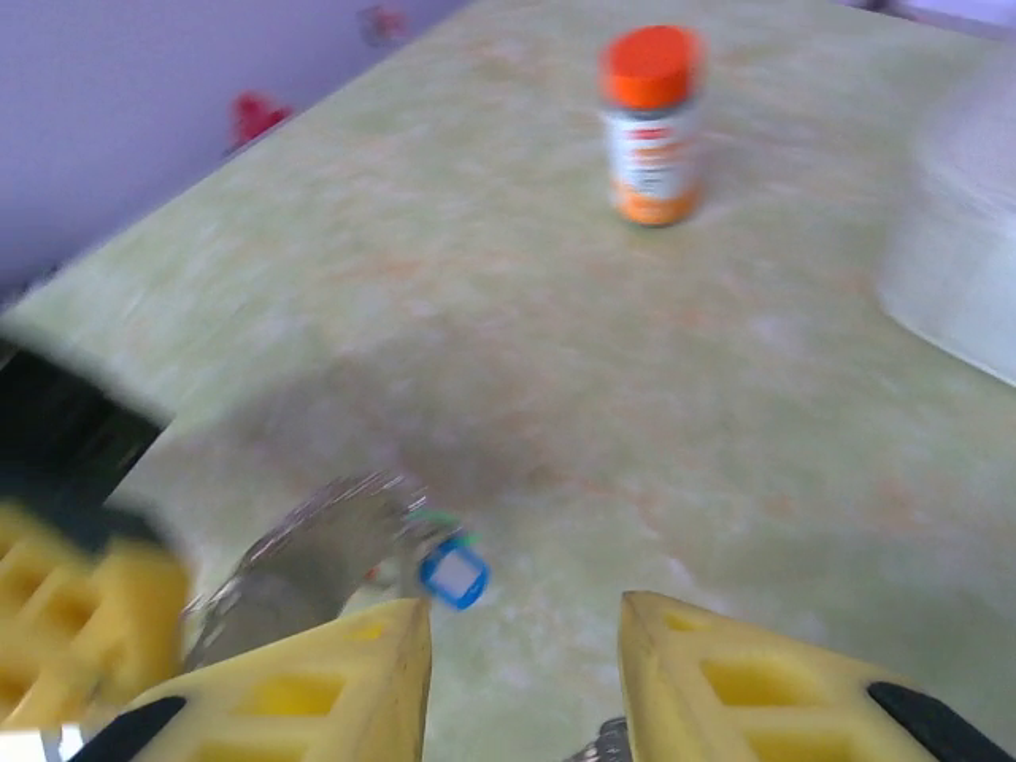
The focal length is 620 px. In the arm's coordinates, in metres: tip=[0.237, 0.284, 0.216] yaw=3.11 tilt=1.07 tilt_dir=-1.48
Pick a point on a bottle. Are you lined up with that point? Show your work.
Bottle: pixel (651, 67)
Going straight down, the gripper lands at: (630, 748)
Gap right in the image ≈ 0.056 m
Gap up in the image ≈ 0.302 m
Image right, in the arm's axes = (cos(yaw), sin(yaw)) = (cos(3.11), sin(3.11)) = (-1.000, 0.032)
Image up, in the arm's axes = (-sin(yaw), cos(yaw)) = (-0.032, -1.000)
Move = gap right × image right + gap up × image up = 0.056 × (-1.000, 0.032) + 0.302 × (-0.032, -1.000) = (-0.066, -0.300) m
Target = tip + move = (0.237, 0.284) + (-0.066, -0.300) = (0.171, -0.016) m
Distance to move = √((-0.066)² + (-0.300)²) = 0.307 m
Lined up (within 0.02 m)? 0.307 ≥ 0.02, so no
